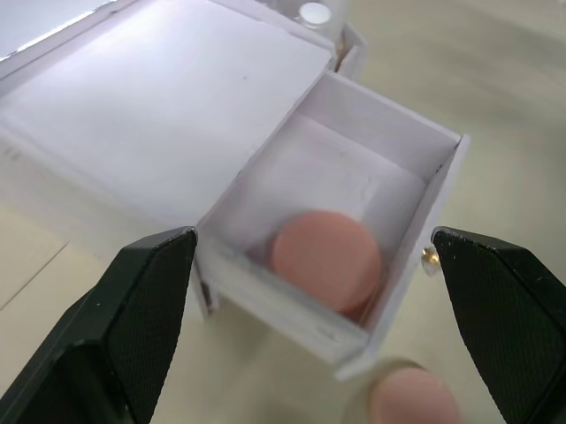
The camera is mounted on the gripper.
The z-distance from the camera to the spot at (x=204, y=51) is 8.1 inches.
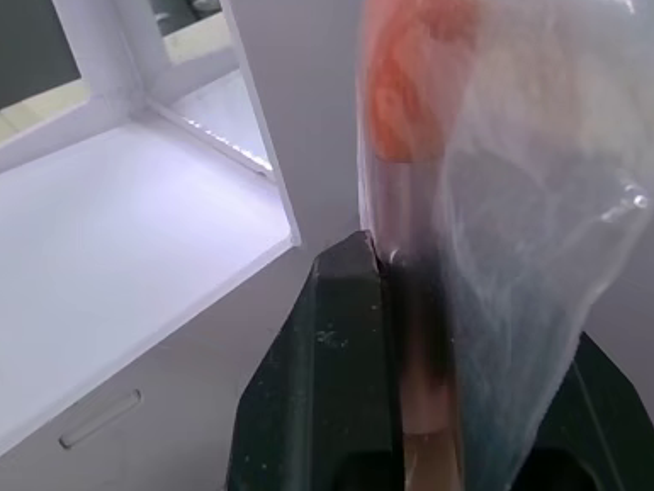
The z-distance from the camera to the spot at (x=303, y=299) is 2.9 inches.
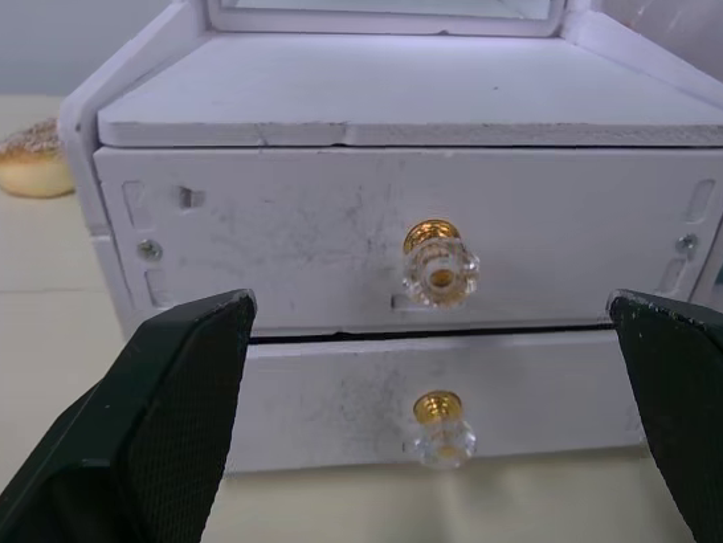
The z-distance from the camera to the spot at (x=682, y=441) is 3.0 inches.
